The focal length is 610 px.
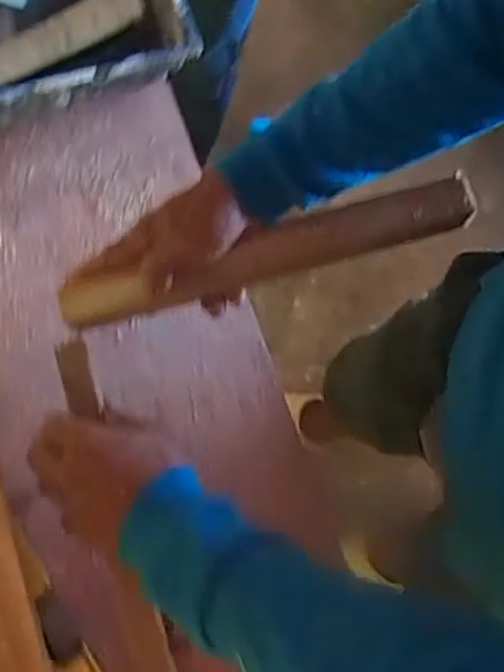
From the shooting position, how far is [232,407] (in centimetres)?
52.5

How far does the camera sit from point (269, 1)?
4.743 feet

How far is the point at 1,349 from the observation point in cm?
50.1

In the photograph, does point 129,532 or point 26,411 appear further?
point 26,411

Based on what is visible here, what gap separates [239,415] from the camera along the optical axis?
52.4 centimetres

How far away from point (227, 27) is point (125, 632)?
0.738m

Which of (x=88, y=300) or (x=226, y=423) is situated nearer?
(x=88, y=300)

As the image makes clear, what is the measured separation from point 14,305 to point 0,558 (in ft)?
0.671

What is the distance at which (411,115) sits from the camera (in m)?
0.389

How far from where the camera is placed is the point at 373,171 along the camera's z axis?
16.42 inches

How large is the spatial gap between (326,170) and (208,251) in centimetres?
9.7

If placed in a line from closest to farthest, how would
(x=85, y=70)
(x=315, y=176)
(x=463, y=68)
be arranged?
(x=463, y=68) → (x=315, y=176) → (x=85, y=70)

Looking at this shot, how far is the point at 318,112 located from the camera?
40.5 cm

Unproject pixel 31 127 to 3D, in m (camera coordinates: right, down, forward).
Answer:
(-0.213, -0.202, 0.538)

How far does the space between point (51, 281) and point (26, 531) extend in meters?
0.204

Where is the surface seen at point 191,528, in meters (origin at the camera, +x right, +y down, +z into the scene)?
(-0.037, 0.104, 0.359)

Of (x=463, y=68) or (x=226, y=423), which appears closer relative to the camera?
(x=463, y=68)

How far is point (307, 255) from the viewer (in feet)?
1.477

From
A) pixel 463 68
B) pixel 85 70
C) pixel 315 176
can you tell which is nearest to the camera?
pixel 463 68

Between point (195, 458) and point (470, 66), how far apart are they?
339mm

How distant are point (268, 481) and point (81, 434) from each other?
16.0cm

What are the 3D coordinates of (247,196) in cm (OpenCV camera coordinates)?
(-0.5, -10.0, 42.3)

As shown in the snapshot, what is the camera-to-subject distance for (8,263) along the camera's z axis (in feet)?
1.699
